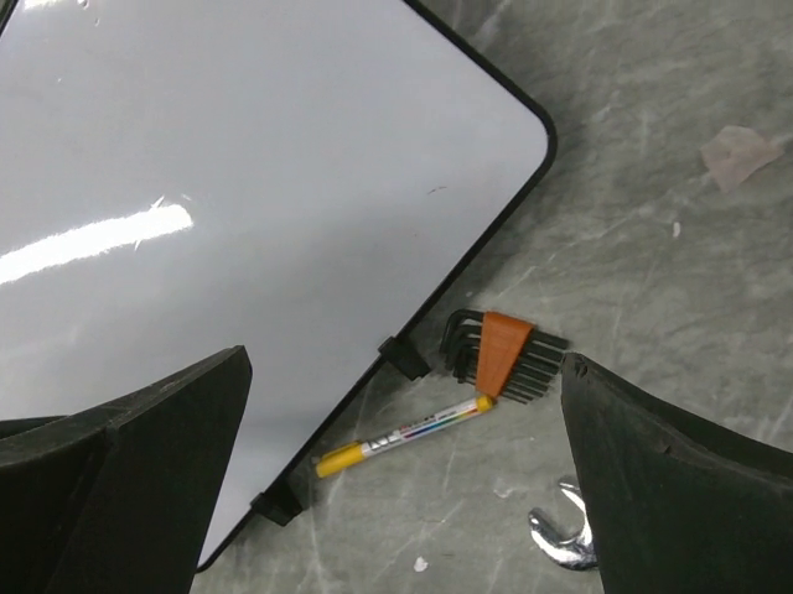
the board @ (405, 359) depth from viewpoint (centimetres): 34
